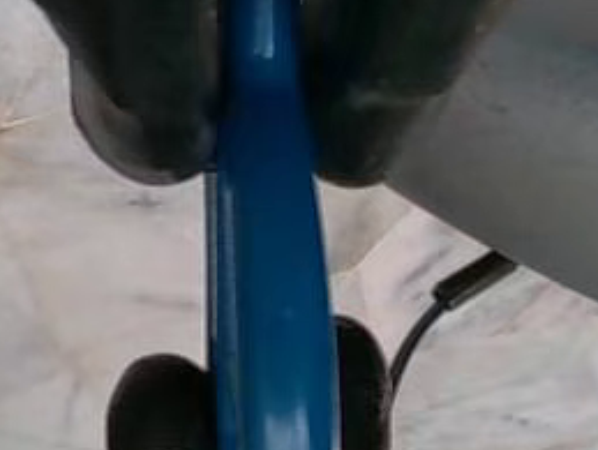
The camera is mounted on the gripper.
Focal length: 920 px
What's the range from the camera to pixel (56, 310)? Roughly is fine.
1.09 m
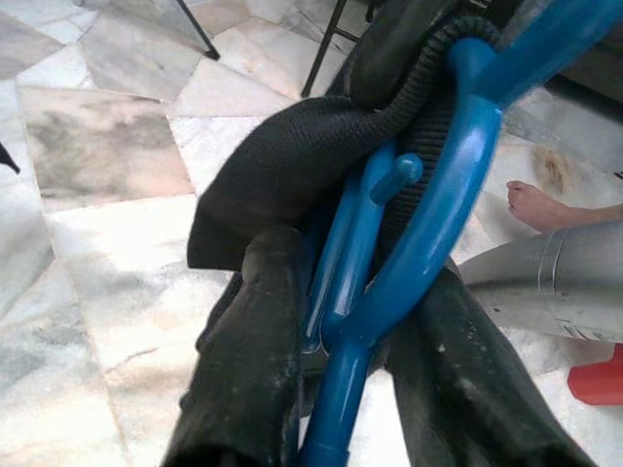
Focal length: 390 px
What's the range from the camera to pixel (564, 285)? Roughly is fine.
0.31 m
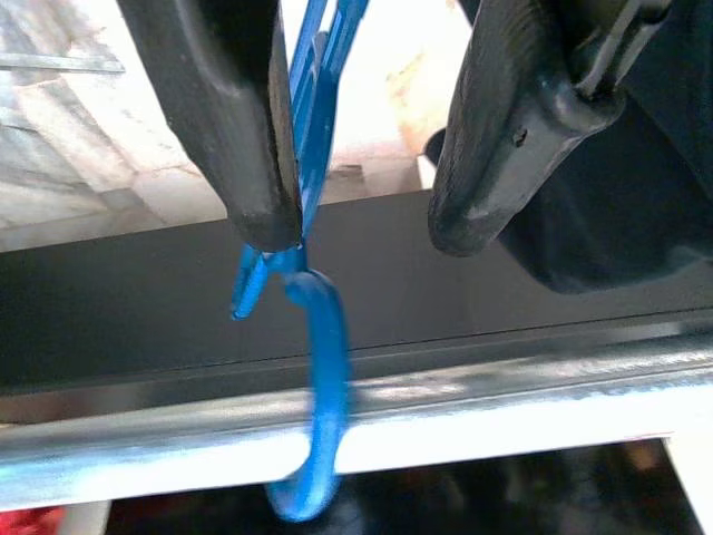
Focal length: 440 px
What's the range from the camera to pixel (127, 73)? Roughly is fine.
0.85 m
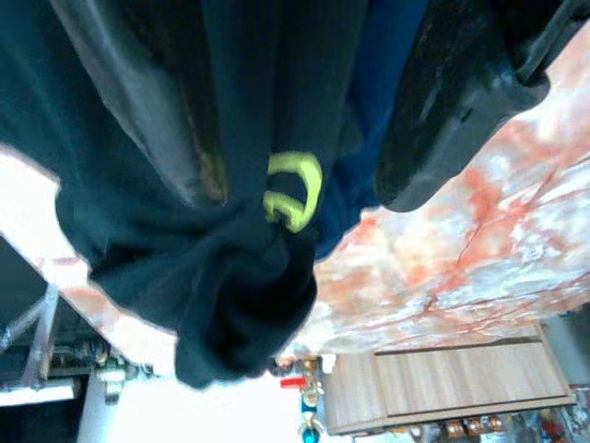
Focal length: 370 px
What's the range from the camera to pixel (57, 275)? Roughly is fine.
0.35 m
